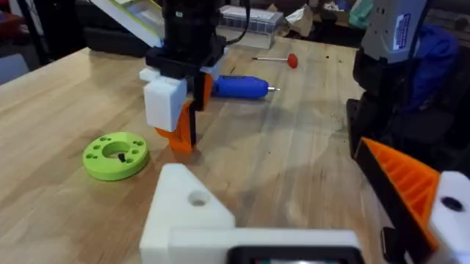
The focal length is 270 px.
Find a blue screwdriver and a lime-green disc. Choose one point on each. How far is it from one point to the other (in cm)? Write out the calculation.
Blue screwdriver: pixel (247, 87), depth ≈ 53.8 cm
Lime-green disc: pixel (123, 145), depth ≈ 40.3 cm
Difference in the image plane ≈ 22.4 cm
Depth difference = 53.8 - 40.3 = 13.5 cm
Distance = sqrt(difference in the image plane^2 + depth difference^2) = sqrt(22.4^2 + 13.5^2) = 26.2 cm
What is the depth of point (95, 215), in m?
0.319
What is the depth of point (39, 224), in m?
0.306
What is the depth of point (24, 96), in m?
0.523
